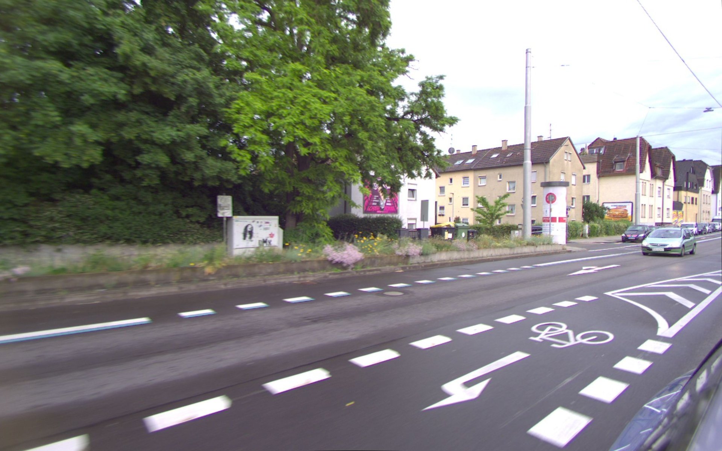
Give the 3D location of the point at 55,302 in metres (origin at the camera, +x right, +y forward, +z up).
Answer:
(-5.46, 6.77, -1.42)

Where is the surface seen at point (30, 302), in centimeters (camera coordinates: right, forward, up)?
(-574, 658, -138)

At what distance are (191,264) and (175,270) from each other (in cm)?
37

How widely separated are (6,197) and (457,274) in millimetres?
12421

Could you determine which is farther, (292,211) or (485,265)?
(292,211)

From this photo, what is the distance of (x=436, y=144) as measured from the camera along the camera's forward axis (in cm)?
1811

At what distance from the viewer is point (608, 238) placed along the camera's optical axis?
1423 inches

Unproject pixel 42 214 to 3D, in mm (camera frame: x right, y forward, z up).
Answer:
(-8605, 10237, 173)

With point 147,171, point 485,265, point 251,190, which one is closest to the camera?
point 147,171

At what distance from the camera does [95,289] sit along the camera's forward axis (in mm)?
7395

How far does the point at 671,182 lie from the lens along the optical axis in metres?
60.6

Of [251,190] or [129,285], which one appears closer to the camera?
[129,285]

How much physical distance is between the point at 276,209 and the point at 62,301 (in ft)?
42.6

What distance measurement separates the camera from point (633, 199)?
53217 mm

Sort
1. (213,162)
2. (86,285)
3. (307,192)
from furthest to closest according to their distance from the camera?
(307,192), (213,162), (86,285)

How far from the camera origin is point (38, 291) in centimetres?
700

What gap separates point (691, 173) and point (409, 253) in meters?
83.4

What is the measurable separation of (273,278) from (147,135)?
526cm

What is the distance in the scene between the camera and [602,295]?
8.08 metres

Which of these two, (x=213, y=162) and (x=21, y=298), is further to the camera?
(x=213, y=162)

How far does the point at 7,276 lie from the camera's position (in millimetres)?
6908

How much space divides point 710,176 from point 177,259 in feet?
350

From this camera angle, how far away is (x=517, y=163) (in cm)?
4435
